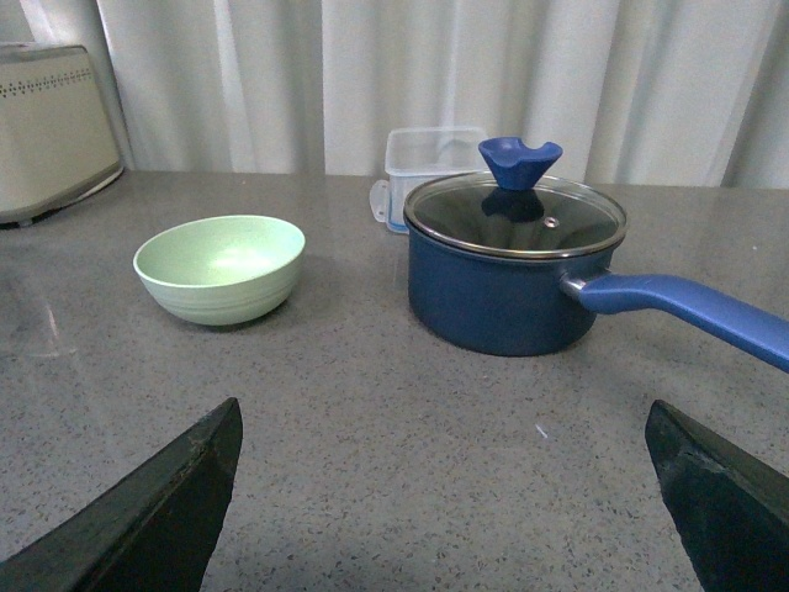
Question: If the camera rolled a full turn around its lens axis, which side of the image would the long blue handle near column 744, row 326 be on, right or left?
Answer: right

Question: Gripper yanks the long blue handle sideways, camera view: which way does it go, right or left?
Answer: left

